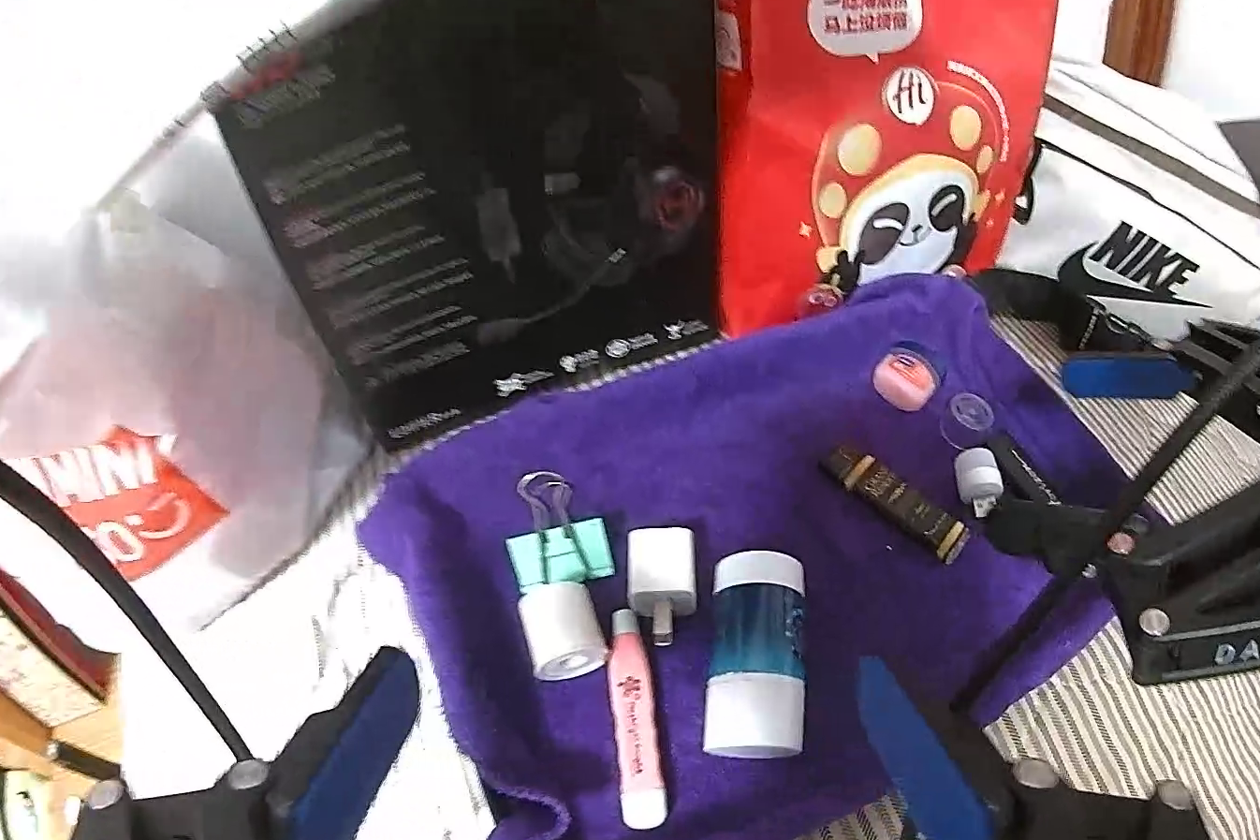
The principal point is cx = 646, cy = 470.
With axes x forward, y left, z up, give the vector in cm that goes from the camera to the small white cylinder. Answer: 21.2, 3.0, -5.2
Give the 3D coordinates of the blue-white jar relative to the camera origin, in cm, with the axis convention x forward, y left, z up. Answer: 19.3, -4.0, -5.6
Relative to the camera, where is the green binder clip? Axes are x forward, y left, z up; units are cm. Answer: 24.4, 3.5, -2.8
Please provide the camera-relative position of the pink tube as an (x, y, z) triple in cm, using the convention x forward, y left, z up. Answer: 20.6, 0.1, -8.4
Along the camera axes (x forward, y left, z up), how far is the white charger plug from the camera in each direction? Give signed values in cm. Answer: 22.4, -0.9, -3.0
